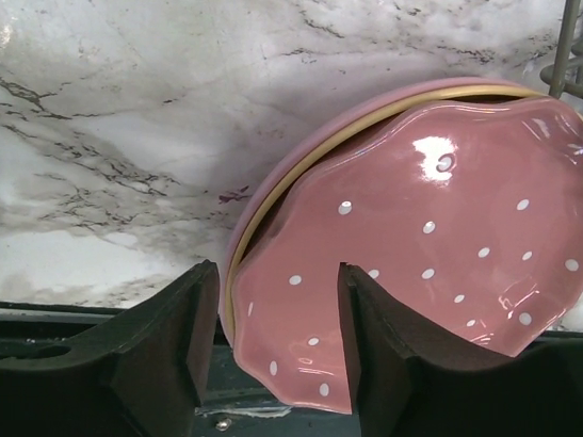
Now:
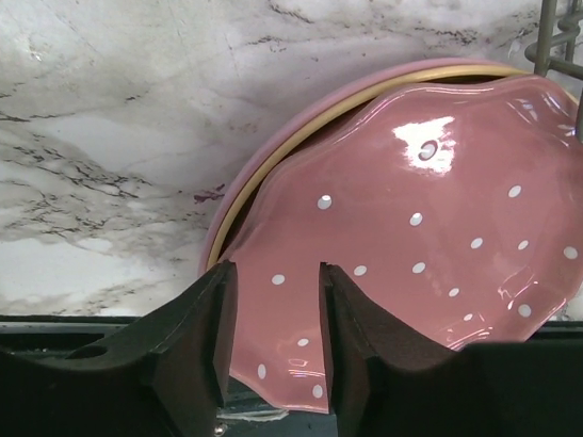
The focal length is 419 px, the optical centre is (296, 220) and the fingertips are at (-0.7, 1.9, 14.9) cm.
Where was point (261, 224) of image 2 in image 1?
[286, 227]
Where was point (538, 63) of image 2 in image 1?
[553, 85]
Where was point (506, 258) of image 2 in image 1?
[510, 268]
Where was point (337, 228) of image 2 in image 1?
[354, 233]
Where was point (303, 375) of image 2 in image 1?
[311, 374]
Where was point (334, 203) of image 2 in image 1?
[353, 209]
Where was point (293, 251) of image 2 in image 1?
[312, 253]
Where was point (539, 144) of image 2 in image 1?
[549, 161]
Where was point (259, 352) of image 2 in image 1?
[272, 349]
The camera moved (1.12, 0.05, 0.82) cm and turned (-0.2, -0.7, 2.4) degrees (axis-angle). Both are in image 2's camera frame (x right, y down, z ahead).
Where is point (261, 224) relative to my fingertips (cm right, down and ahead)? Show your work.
Match in image 1: (286, 227)
Lens distortion: small
With the camera's turn undone = (286, 227) rotated by (0.2, 0.7, -2.4) degrees = (291, 226)
Disparity in x = 291 - 261 = 30 px
Pixels from centre = 291 - 296 = -5 px
Depth = (focal length * move right - pixels from centre * move ahead) / disparity = (419 * 1.12 - (-5) * 0.82) / 30 = (469.28 - (-4.1)) / 30 = 473.38 / 30 = 15.8 cm
Right of the camera = (x - centre x) * depth / focal length = (261 - 296) * 15.8 / 419 = -1.3 cm
Down from the camera = (y - centre y) * depth / focal length = (224 - 220) * 15.8 / 419 = 0.2 cm
From the fingertips = (right, down, depth) - fingertips = (-1.3, 0.2, 15.8) - (-0.7, 1.9, 14.9) = (-0.6, -1.7, 0.9) cm
Between the fingers? no
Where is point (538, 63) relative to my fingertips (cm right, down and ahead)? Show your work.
Match in image 1: (553, 85)
Lens distortion: small
With the camera's turn undone = (553, 85) rotated by (0.2, 0.7, -2.4) degrees = (554, 72)
Disparity in x = 554 - 538 = 16 px
Pixels from centre = 554 - 296 = 258 px
Depth = (focal length * move right - pixels from centre * move ahead) / disparity = (419 * 1.12 - 258 * 0.82) / 16 = (469.28 - 211.56) / 16 = 257.72 / 16 = 16.1 cm
Right of the camera = (x - centre x) * depth / focal length = (538 - 296) * 16.1 / 419 = 9.3 cm
Down from the camera = (y - centre y) * depth / focal length = (63 - 220) * 16.1 / 419 = -6.0 cm
From the fingertips = (right, down, depth) - fingertips = (9.3, -6.0, 16.1) - (-0.7, 1.9, 14.9) = (10.0, -7.9, 1.2) cm
Between the fingers? no
